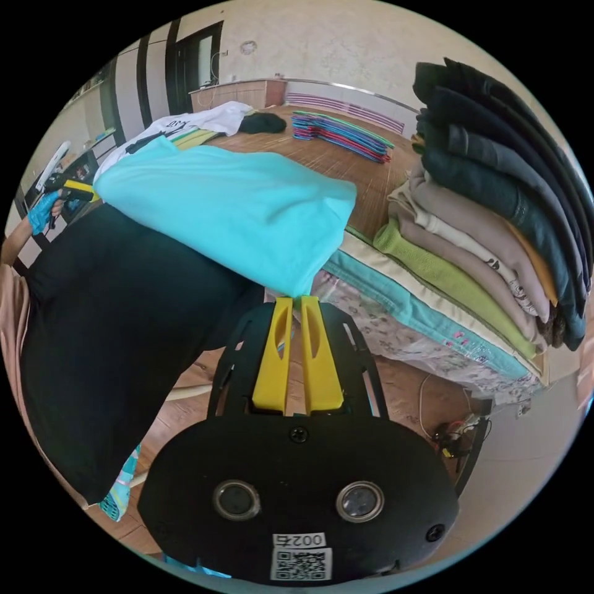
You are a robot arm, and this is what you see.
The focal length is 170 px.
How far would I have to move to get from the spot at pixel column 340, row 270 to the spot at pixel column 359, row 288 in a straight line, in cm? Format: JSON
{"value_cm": 5}

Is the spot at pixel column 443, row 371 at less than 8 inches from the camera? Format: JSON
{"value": false}

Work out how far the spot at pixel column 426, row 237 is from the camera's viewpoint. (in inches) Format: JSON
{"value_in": 8}

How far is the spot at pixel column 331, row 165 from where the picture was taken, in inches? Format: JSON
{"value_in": 16}

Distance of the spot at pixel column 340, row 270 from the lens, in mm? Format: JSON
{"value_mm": 299}

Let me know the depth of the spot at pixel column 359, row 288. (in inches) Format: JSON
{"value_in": 12}

